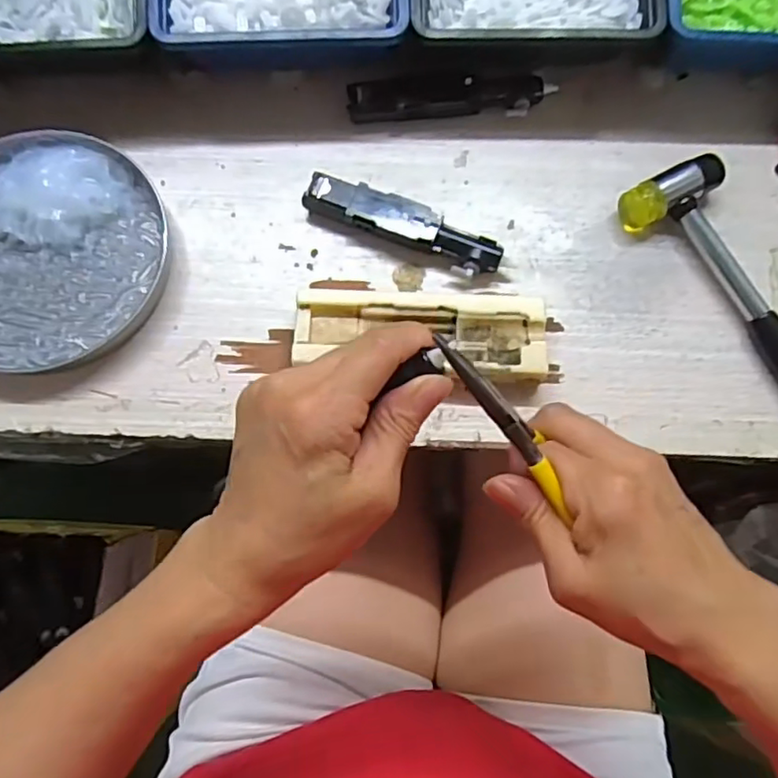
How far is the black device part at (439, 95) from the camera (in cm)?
37.4
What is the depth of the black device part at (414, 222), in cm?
35.9
